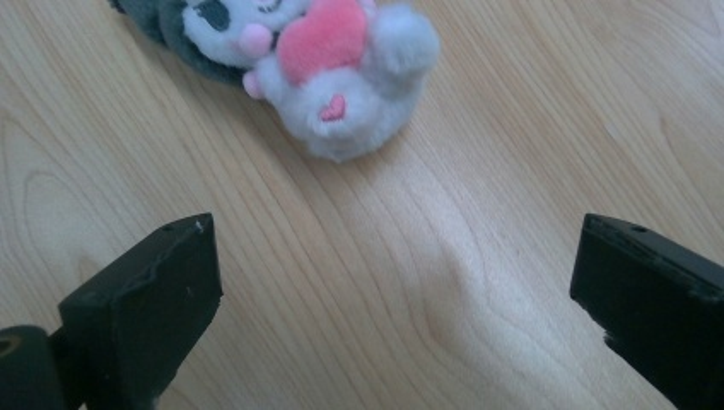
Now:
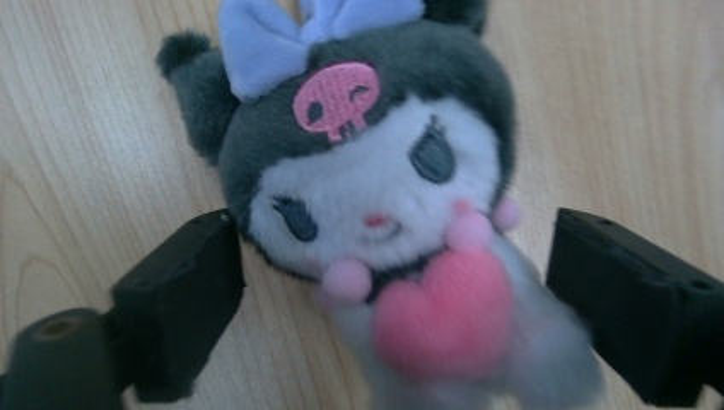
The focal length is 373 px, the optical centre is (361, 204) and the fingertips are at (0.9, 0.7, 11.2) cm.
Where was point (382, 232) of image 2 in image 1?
[271, 2]
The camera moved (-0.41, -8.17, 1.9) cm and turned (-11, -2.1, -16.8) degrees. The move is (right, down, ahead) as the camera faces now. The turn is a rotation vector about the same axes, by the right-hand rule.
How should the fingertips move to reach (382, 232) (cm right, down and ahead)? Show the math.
Same point in image 1: (271, 2)
Lens distortion: small
With the camera's turn undone = (271, 2) rotated by (11, 2.1, 16.8) degrees = (355, -119)
Parallax in y = -119 − 232 = -351 px
Pixels from centre = -119 − 204 = -323 px
Depth = (focal length × move down − pixels from centre × move ahead) ÷ parallax = (373 × (-8.17) − (-323) × 1.9) ÷ (-351) = (-3047.41 − (-613.7)) ÷ (-351) = -2433.71 ÷ (-351) = 6.9 cm
Right of the camera = (x − centre x) × depth ÷ focal length = (382 − 361) × 6.9 ÷ 373 = 0.4 cm
Down from the camera = (y − centre y) × depth ÷ focal length = (232 − 204) × 6.9 ÷ 373 = 0.5 cm
From the fingertips = (right, down, depth) − fingertips = (0.4, 0.5, 6.9) − (0.9, 0.7, 11.2) = (-0.5, -0.2, -4.3) cm
Between the fingers? maybe
